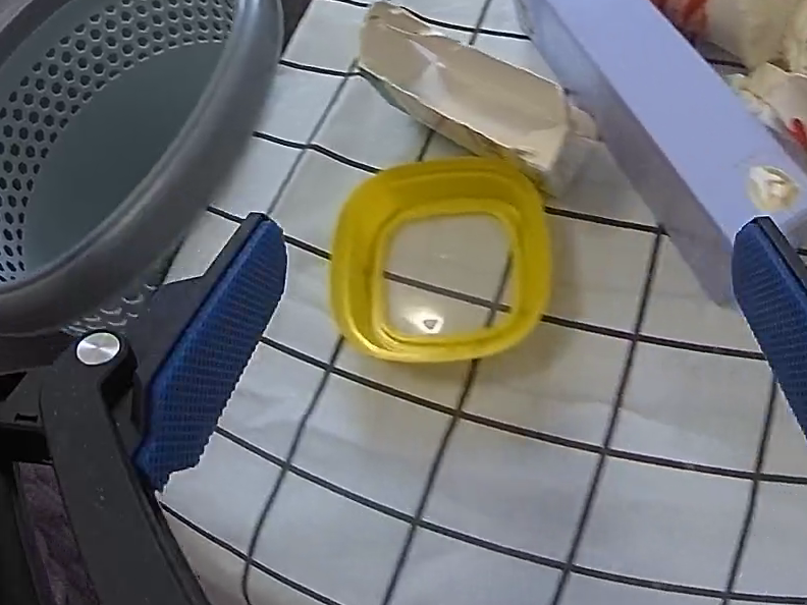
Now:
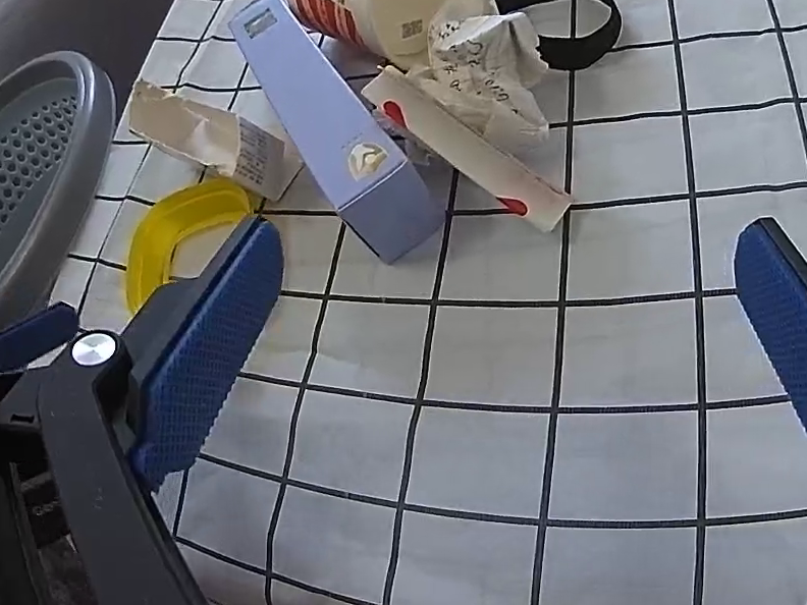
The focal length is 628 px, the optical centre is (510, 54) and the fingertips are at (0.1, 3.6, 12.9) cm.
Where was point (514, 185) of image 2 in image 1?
out of view
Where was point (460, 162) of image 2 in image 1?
out of view
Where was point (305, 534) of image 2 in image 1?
out of view
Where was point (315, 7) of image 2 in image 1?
out of view
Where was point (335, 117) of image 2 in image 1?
[717, 122]
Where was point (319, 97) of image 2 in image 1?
[687, 87]
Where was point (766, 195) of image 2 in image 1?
out of view
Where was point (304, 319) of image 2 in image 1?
[604, 363]
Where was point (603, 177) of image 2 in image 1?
out of view
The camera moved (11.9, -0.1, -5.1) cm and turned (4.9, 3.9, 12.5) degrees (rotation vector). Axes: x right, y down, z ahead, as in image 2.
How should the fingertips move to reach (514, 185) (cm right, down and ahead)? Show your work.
Match in image 1: out of view, so can't triangulate
Depth ≈ 21.7 cm
Right of the camera = (x − centre x) × depth ÷ focal length = (514 − 510) × 21.7 ÷ 628 = 0.1 cm
Down from the camera = (y − centre y) × depth ÷ focal length = (185 − 54) × 21.7 ÷ 628 = 4.5 cm
Offset = (right, down, depth) − fingertips = (0.1, 4.5, 21.7) − (0.1, 3.6, 12.9) = (0.0, 0.9, 8.8) cm
If I closed now, would that point be between the fingertips? no
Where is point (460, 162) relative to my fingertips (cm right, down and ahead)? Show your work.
Match in image 1: out of view, so can't triangulate
Depth ≈ 21.7 cm
Right of the camera = (x − centre x) × depth ÷ focal length = (460 − 510) × 21.7 ÷ 628 = -1.7 cm
Down from the camera = (y − centre y) × depth ÷ focal length = (162 − 54) × 21.7 ÷ 628 = 3.7 cm
Offset = (right, down, depth) − fingertips = (-1.7, 3.7, 21.7) − (0.1, 3.6, 12.9) = (-1.8, 0.1, 8.8) cm
If I closed now, would that point be between the fingertips? no
